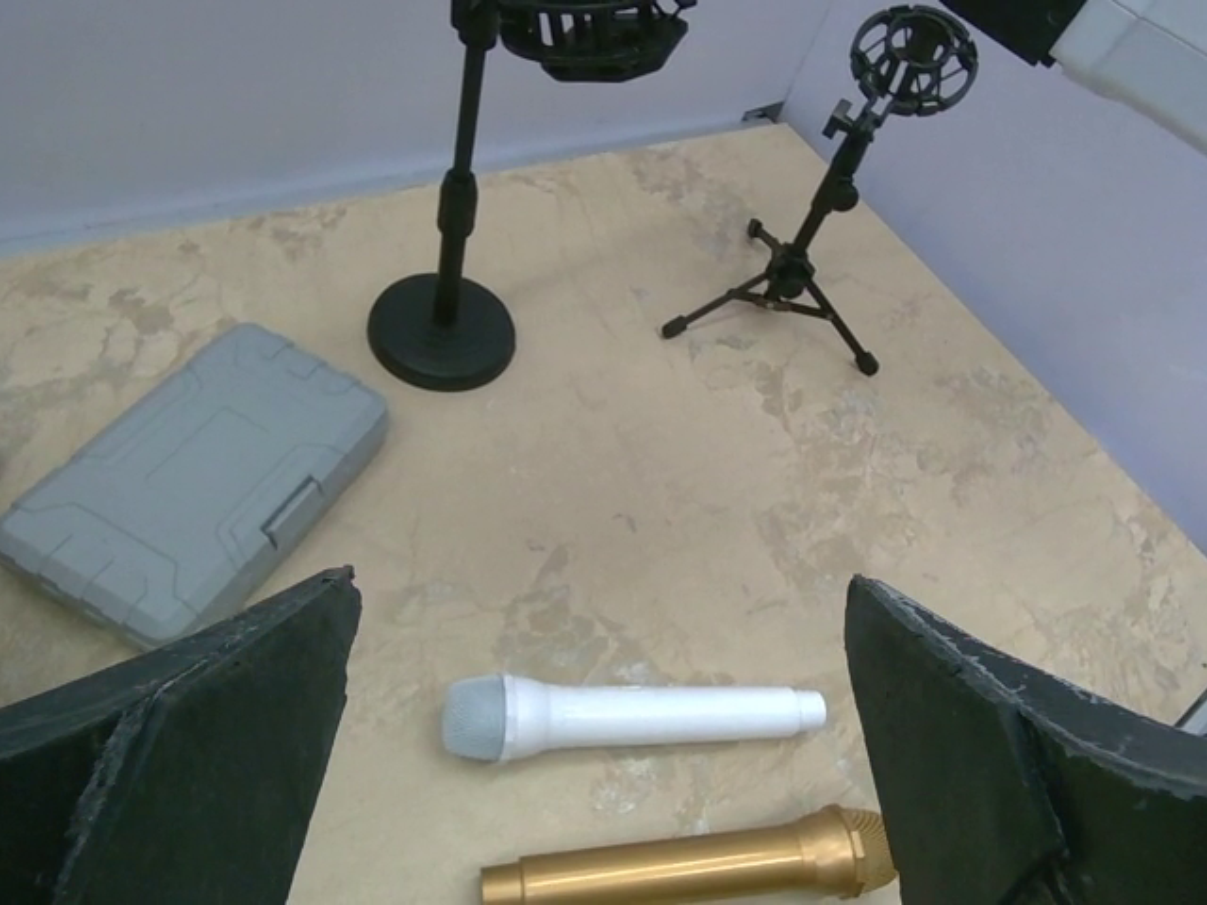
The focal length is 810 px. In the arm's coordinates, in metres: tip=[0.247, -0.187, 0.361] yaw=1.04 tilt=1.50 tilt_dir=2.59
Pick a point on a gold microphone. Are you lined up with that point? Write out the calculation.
Gold microphone: at (819, 853)
Where the gripper would land if it went straight down: (457, 903)
Error right in the image: about 0.190 m
Error up in the image: about 0.027 m
Image right, in the arm's axes = (cos(yaw), sin(yaw)) = (cos(1.04), sin(1.04)) = (0.506, 0.862)
Image up, in the arm's axes = (-sin(yaw), cos(yaw)) = (-0.862, 0.506)
Move = error right * image right + error up * image up = 0.190 * (0.506, 0.862) + 0.027 * (-0.862, 0.506) = (0.073, 0.177) m
Target = tip + move = (0.247, -0.187) + (0.073, 0.177) = (0.320, -0.010) m
Length of the move = sqrt(0.073^2 + 0.177^2) = 0.191 m
Lined up (within 0.02 m)? 0.191 >= 0.02, so no
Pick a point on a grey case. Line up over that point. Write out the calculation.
Grey case: at (153, 528)
Where the gripper would land if it went straight down: (457, 903)
Error right in the image: about -0.187 m
Error up in the image: about 0.163 m
Image right, in the arm's axes = (cos(yaw), sin(yaw)) = (cos(1.04), sin(1.04)) = (0.506, 0.862)
Image up, in the arm's axes = (-sin(yaw), cos(yaw)) = (-0.862, 0.506)
Move = error right * image right + error up * image up = -0.187 * (0.506, 0.862) + 0.163 * (-0.862, 0.506) = (-0.235, -0.079) m
Target = tip + move = (0.247, -0.187) + (-0.235, -0.079) = (0.012, -0.266) m
Length of the move = sqrt((-0.235)^2 + (-0.079)^2) = 0.248 m
Already lined up (within 0.02 m)? 0.248 >= 0.02, so no
